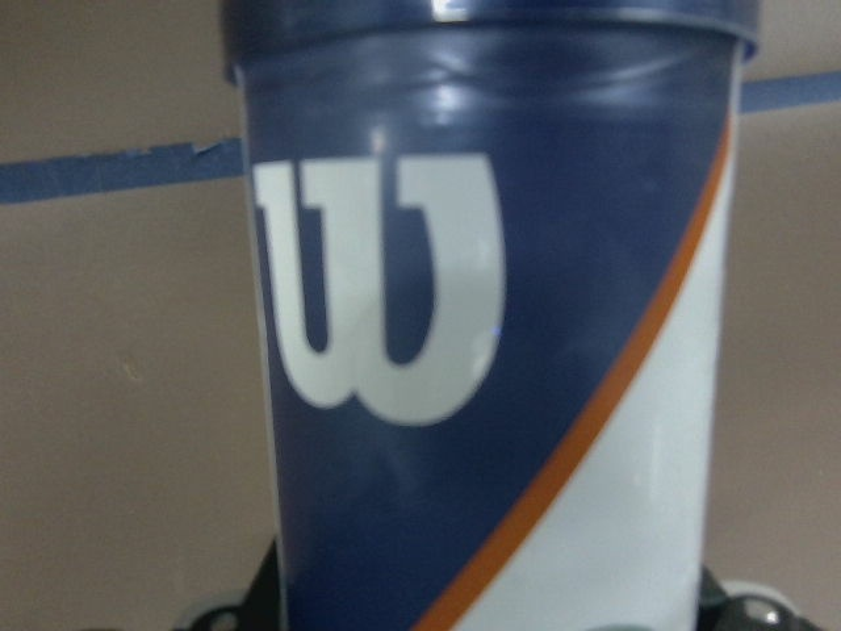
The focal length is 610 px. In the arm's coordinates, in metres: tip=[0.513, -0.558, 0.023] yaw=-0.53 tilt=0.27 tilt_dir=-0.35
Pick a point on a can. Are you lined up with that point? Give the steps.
Can: pixel (492, 180)
Where the gripper would land: (438, 498)
Error right in the picture ≈ -0.010 m (measured parallel to the ground, though from here the point appears right of the landing spot)
Error up in the picture ≈ 0.084 m
Picture right, in the arm's axes = (cos(yaw), sin(yaw)) = (cos(-0.53), sin(-0.53)) = (0.863, -0.506)
Picture up, in the arm's axes = (-sin(yaw), cos(yaw)) = (0.506, 0.863)
Move = error right × picture right + error up × picture up = -0.010 × (0.863, -0.506) + 0.084 × (0.506, 0.863) = (0.034, 0.078) m
Goal = tip + move = (0.513, -0.558) + (0.034, 0.078) = (0.547, -0.480) m
Distance to move = √(0.034² + 0.078²) = 0.085 m
Lined up (within 0.02 m)? 0.085 ≥ 0.02, so no
